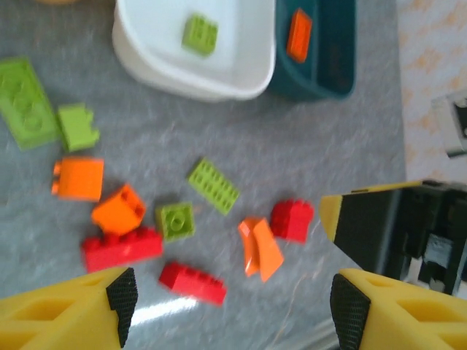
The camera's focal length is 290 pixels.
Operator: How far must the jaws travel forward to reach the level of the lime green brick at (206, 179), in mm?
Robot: 215 millimetres
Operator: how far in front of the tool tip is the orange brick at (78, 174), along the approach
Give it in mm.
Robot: 135 millimetres
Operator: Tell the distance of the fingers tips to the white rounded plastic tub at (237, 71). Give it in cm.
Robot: 29.7 centimetres
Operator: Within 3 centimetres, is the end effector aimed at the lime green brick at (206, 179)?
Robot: no
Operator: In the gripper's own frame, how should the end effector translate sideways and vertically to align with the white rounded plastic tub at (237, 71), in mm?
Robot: right: 3 millimetres, up: 35 millimetres
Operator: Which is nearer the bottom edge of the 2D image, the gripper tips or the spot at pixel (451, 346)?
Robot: the spot at pixel (451, 346)
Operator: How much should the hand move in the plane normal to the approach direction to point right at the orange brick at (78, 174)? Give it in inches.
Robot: left: 4.9 inches, down: 1.1 inches
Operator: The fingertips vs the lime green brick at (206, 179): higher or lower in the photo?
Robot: lower
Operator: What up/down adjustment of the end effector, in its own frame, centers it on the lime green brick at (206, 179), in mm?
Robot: down: 70 millimetres
